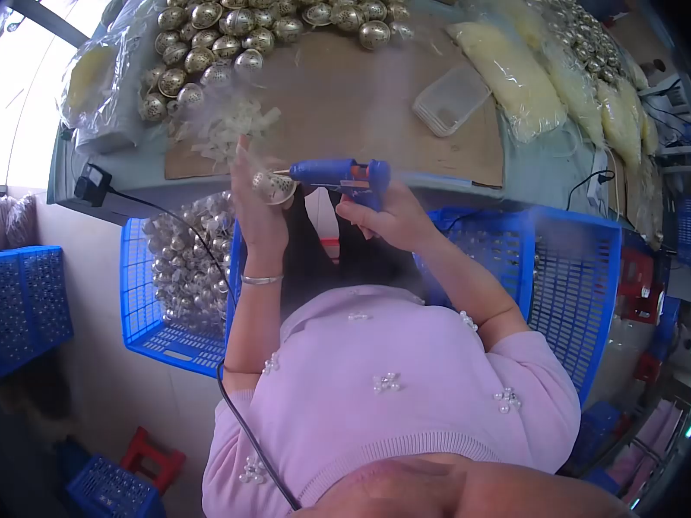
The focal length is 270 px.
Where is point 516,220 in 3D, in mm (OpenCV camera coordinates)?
(343, -76, 446)

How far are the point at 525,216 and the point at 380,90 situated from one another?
35.1 cm

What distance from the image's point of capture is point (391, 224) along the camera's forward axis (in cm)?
27.5

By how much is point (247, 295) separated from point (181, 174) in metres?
0.24

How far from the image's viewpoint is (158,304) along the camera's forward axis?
0.94 m

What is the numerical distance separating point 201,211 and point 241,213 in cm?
59.2

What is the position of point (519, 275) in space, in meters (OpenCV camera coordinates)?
(0.336, 0.031, 0.432)

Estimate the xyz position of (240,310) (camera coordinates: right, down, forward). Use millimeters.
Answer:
(-140, 70, 332)

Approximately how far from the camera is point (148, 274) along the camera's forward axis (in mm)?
850

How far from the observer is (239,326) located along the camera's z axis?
0.33 meters

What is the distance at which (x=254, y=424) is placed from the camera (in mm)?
208

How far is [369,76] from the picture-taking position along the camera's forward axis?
0.38 metres

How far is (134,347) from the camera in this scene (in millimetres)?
726

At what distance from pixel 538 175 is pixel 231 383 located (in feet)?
2.16

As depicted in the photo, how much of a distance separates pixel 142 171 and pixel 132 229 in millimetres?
537

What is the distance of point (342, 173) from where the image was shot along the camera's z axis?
0.24 metres

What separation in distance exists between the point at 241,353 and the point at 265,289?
9.9 cm

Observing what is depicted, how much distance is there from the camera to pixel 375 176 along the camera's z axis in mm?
238
